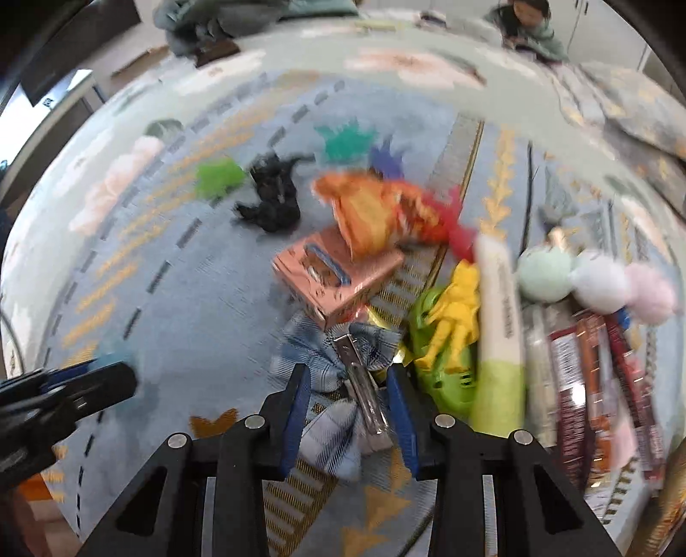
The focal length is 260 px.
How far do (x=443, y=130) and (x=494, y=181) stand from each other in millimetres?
74

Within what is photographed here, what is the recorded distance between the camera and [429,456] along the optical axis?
6.4 centimetres

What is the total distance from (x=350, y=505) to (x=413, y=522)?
0.120 ft

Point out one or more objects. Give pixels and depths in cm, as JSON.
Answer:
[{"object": "pink box", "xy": [338, 274], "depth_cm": 12.2}, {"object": "orange plush", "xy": [377, 210], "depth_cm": 11.5}, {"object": "plaid cloth hair bow", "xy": [319, 373], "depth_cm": 12.2}, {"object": "metal clip", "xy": [364, 385], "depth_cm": 11.4}]

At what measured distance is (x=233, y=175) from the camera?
174 millimetres

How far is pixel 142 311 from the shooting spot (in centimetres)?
14.9

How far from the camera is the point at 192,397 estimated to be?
0.13m

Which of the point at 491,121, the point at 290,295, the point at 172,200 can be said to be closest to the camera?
the point at 290,295

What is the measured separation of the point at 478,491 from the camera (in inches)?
1.83

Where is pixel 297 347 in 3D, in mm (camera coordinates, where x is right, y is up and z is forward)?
(-23, -22, 127)

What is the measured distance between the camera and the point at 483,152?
0.19m

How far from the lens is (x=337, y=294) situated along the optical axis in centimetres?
11.8

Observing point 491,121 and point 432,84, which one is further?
point 432,84

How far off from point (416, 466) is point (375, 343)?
0.06 meters

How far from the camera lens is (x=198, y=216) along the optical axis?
175 millimetres

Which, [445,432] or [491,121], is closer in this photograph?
[445,432]

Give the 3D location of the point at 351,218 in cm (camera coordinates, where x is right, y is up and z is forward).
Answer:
(0.3, 3.7, 11.3)

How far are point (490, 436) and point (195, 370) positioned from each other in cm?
15.1
